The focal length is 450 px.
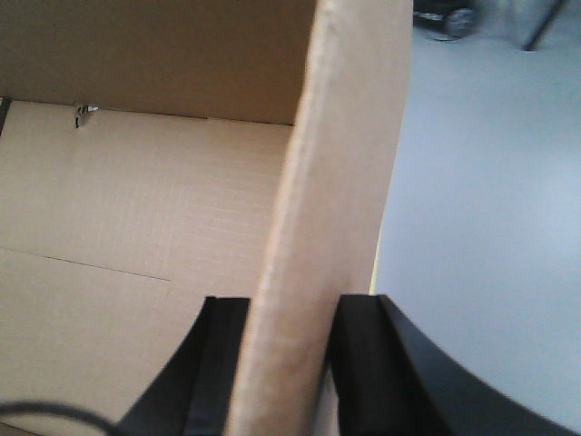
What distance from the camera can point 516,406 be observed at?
0.069m

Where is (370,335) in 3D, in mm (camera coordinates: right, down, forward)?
(17, 28, 93)

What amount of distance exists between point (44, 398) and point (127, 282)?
104 millimetres

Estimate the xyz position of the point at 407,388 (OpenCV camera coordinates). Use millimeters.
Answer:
(21, 33, 79)

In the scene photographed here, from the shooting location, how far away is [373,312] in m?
0.101

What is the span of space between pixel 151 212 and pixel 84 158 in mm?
82

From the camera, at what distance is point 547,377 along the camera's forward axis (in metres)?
1.131

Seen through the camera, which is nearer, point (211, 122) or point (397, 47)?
point (397, 47)

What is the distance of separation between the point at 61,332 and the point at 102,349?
0.039 metres

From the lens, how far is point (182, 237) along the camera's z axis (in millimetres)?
347

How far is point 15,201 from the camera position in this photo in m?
0.390

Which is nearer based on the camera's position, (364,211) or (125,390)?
(364,211)

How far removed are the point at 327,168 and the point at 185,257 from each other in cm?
27.0

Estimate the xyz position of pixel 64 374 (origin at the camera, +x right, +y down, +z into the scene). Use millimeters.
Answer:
(-170, 131, 343)

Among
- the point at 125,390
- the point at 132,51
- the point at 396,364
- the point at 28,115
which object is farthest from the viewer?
the point at 28,115

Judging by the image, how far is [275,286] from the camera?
76 millimetres

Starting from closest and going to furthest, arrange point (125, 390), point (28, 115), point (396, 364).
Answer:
1. point (396, 364)
2. point (125, 390)
3. point (28, 115)

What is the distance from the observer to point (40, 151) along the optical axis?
1.296ft

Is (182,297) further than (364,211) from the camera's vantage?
Yes

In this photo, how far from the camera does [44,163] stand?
39.1cm

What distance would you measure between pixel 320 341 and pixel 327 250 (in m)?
0.020

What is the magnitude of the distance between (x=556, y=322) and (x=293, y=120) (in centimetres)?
111.4

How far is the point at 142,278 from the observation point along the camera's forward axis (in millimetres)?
347
